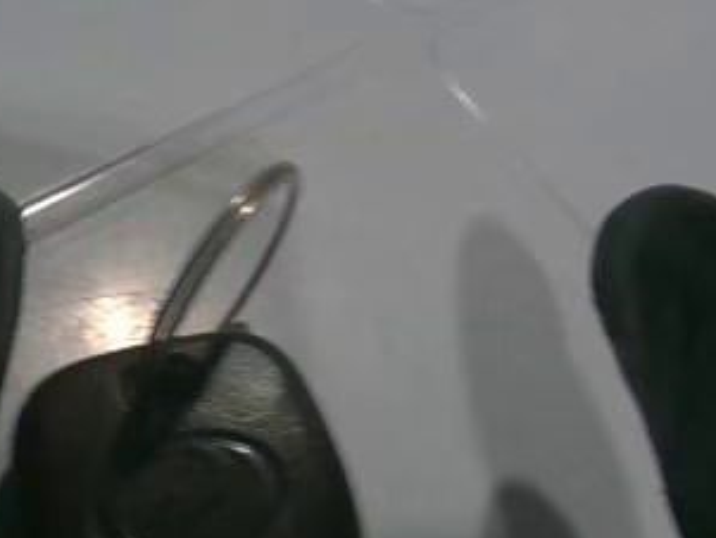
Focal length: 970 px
Please estimate how far the black-headed key at pixel (x=184, y=508) lies from point (x=236, y=36). -> roughly 86 millimetres
From the camera's viewpoint, is the black-headed key at pixel (x=184, y=508) closer in than point (x=491, y=272)? -> yes
Can you see whether point (x=236, y=36) or point (x=610, y=224) is farther from the camera? -> point (x=236, y=36)
What depth would a depth sensor at the camera report for point (x=15, y=415)? -> roughly 102 millimetres
How far is point (x=491, y=272) away from point (x=15, y=415)? -> roughly 69 millimetres
How far back from the lens is point (x=622, y=24)? -> roughly 196 millimetres
